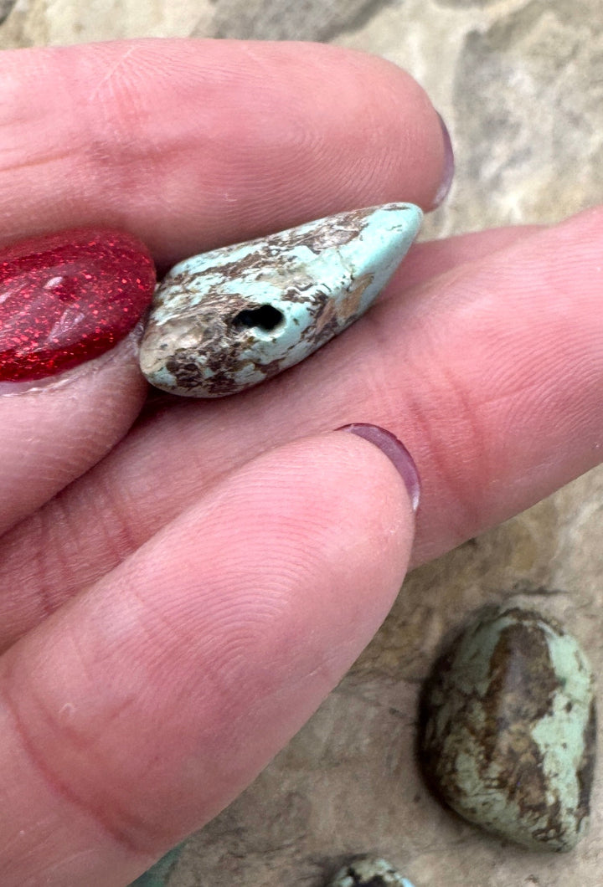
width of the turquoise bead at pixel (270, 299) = 1.0 cm
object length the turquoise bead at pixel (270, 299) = 2.4 cm
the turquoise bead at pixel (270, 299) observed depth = 10.1 cm
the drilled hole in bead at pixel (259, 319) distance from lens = 10.2 cm
